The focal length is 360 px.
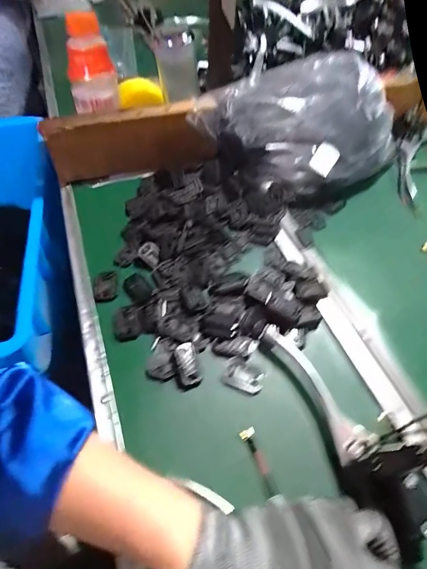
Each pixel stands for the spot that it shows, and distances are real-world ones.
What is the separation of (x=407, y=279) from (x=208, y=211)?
273 millimetres

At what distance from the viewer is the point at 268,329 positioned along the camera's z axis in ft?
1.30

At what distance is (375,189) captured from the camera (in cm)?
56.4

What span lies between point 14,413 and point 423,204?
0.59 metres

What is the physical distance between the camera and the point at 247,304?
0.41 meters

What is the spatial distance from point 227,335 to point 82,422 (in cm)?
16.9

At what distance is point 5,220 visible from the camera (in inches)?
30.70

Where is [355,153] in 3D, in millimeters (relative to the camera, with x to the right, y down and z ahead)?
(208, -192, 524)

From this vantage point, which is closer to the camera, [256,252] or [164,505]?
[164,505]

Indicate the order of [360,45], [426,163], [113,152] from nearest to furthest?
[113,152]
[426,163]
[360,45]

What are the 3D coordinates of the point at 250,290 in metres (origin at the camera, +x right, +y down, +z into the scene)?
(0.043, 0.007, 0.417)

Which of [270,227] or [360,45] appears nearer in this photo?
[270,227]

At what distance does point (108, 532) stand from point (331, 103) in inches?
22.24

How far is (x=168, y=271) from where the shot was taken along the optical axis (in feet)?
1.43

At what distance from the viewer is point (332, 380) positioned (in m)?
0.39

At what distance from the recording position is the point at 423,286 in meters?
0.45

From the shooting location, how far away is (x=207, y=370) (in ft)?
1.21

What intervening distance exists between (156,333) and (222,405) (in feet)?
0.34

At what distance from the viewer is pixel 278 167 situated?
0.50 metres

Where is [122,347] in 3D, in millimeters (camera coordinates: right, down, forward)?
(-98, 67, 383)

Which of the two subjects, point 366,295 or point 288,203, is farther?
point 288,203

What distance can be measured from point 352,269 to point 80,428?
14.28 inches

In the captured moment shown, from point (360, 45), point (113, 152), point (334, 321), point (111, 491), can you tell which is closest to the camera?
point (111, 491)
